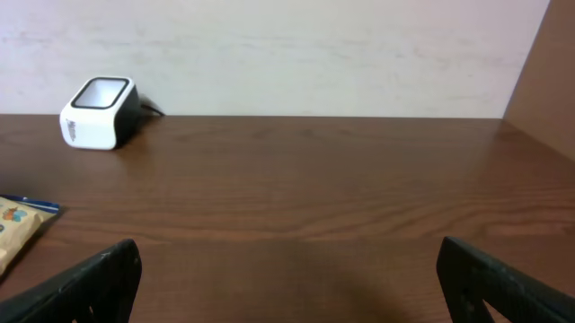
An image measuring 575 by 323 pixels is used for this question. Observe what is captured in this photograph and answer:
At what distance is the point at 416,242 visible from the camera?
32.1 centimetres

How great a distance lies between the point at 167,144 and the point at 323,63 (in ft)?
1.057

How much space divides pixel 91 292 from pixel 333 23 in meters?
0.548

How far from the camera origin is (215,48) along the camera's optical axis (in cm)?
53.3

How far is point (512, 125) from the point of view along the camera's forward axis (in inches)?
24.27

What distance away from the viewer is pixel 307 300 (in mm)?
259

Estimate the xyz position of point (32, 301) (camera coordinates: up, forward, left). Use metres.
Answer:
(-0.028, 0.058, 0.050)

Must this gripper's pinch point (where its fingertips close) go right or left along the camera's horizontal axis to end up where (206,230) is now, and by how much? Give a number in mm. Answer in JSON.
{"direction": "left", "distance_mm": 88}

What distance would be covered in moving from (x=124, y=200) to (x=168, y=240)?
3.98 inches

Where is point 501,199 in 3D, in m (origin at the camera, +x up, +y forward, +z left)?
(-0.054, 0.393, -0.295)

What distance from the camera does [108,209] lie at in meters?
0.350

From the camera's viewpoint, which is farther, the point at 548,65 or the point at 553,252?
the point at 548,65

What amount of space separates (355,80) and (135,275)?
0.556 metres

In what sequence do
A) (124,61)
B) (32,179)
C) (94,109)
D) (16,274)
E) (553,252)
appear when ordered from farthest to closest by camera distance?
(124,61) > (94,109) > (32,179) > (553,252) > (16,274)

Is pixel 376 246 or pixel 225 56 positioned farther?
pixel 225 56

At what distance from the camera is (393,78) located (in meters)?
0.579

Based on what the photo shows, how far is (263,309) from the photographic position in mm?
249

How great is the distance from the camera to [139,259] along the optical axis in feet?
0.311

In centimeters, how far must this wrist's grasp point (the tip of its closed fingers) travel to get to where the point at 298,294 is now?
19.0

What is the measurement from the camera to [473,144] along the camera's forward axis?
1.746 ft

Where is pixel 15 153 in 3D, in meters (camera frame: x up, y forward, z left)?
(0.010, 0.450, 0.419)

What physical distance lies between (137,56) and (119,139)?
0.169 metres

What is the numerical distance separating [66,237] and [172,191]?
12.2 cm

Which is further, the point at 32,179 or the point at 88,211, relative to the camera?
the point at 32,179

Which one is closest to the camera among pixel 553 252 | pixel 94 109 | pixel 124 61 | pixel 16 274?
pixel 16 274

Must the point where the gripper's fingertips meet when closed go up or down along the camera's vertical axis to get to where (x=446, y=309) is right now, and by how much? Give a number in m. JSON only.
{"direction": "down", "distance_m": 0.097}

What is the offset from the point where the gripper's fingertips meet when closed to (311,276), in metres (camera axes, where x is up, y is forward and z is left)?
(-0.077, 0.184, -0.026)
